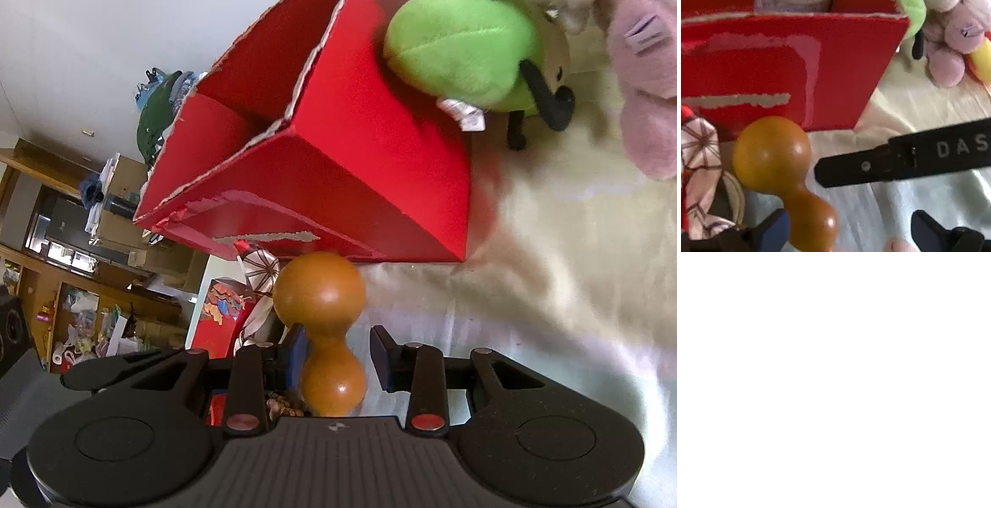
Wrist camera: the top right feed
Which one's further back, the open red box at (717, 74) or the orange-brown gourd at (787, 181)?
orange-brown gourd
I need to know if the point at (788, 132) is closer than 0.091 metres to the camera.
no
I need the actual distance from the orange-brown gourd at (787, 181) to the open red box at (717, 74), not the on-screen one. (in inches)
3.3
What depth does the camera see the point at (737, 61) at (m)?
0.154
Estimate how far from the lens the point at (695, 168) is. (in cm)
17.9
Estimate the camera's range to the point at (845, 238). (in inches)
8.4
